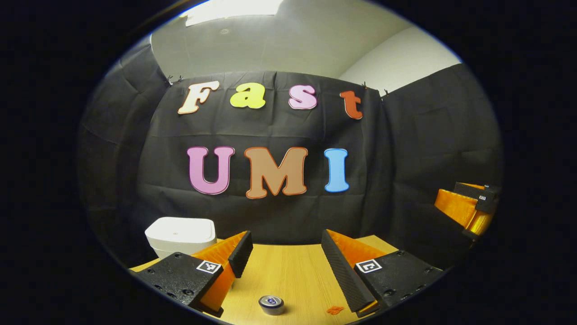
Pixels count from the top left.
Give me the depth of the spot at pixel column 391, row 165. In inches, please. Roughly 26.5 inches.
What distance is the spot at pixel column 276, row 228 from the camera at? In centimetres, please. Roughly 73.4 centimetres.
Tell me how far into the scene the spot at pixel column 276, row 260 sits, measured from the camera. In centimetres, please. Roughly 50.8 centimetres.
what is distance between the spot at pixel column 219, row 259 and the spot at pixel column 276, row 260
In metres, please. Roughly 0.592 metres.
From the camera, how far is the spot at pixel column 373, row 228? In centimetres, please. Roughly 64.3 centimetres.
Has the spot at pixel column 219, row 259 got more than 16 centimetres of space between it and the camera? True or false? False.
